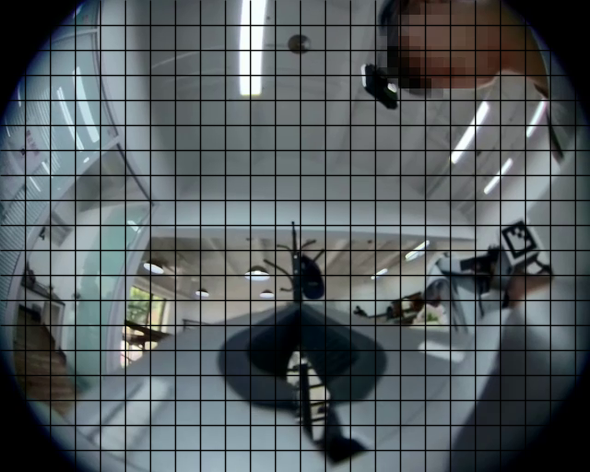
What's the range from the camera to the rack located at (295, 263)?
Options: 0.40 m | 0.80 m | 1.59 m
0.80 m
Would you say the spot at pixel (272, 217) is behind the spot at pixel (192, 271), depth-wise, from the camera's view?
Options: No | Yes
No
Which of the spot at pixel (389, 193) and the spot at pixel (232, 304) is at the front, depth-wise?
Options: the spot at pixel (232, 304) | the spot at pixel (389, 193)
the spot at pixel (389, 193)
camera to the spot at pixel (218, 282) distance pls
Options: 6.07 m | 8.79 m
6.07 m
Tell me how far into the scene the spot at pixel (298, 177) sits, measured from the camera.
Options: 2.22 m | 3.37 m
2.22 m
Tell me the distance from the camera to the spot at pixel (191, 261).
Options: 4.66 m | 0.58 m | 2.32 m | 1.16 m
4.66 m
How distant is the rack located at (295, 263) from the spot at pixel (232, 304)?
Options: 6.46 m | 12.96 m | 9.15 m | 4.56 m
6.46 m
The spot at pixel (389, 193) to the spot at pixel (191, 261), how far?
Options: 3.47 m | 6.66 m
6.66 m
